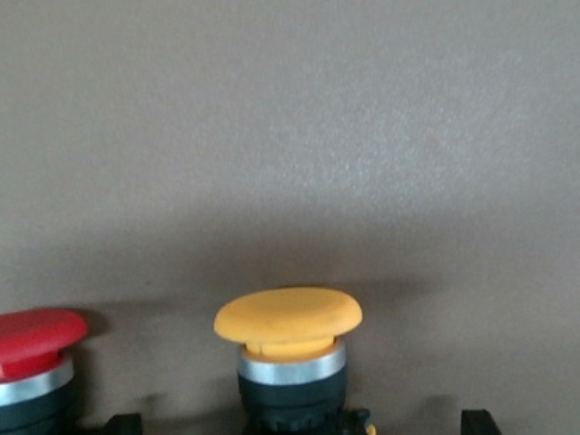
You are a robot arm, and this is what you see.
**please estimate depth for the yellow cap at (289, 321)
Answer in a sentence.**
I'd estimate 5.5 in.

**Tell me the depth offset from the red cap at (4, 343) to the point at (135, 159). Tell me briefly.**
0.9 in farther.

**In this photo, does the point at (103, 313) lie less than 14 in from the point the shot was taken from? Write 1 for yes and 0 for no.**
1

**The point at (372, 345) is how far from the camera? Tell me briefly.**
6.5 in.

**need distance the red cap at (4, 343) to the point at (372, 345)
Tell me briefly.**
Straight line: 4.0 in.

